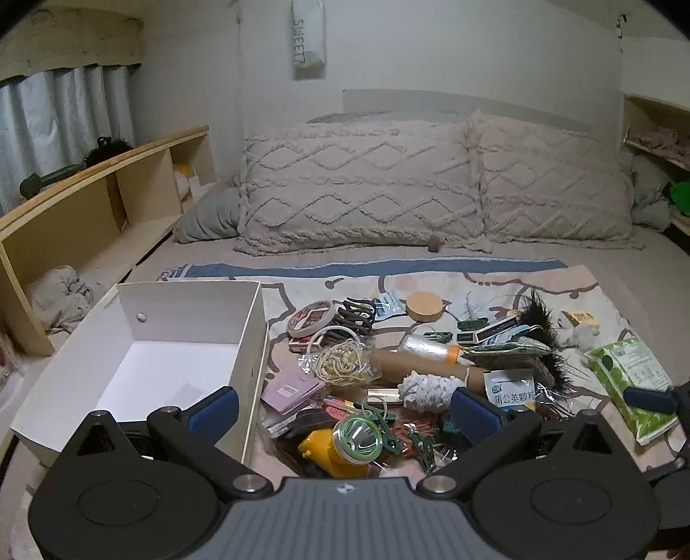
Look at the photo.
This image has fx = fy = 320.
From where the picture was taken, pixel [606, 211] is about 76 cm away.
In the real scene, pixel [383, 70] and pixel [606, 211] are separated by 94 cm, point to point.
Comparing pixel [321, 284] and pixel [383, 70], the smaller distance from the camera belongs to pixel [321, 284].
